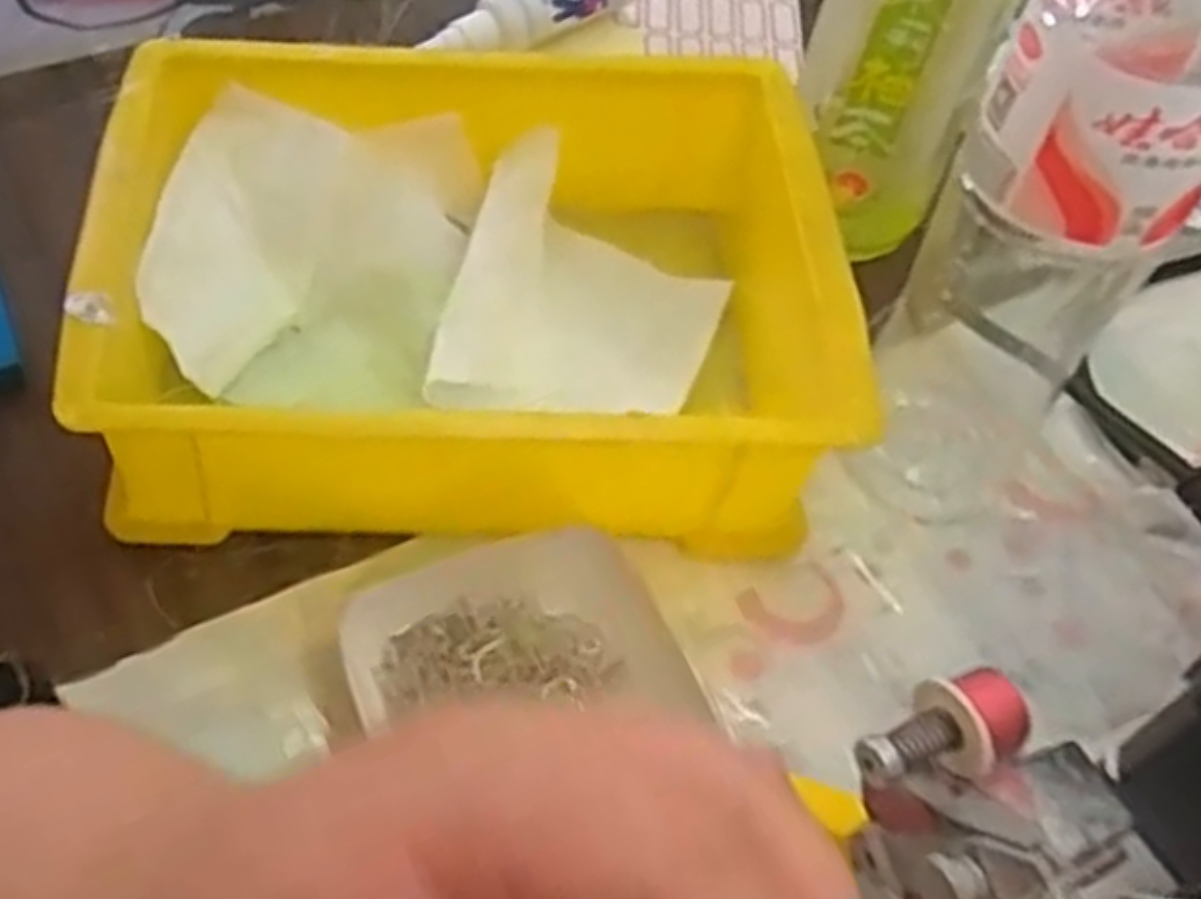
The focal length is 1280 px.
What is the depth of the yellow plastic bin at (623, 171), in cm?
45.1
